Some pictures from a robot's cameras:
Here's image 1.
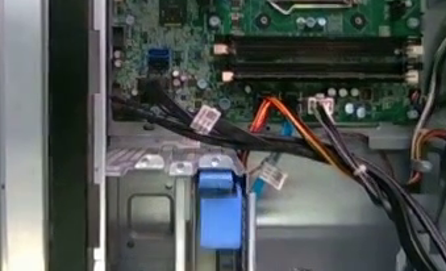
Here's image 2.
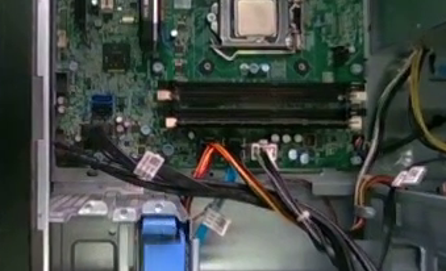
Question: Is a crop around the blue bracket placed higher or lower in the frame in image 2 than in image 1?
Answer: Lower

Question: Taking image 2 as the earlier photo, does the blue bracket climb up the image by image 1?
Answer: Yes

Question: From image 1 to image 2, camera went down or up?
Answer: Up

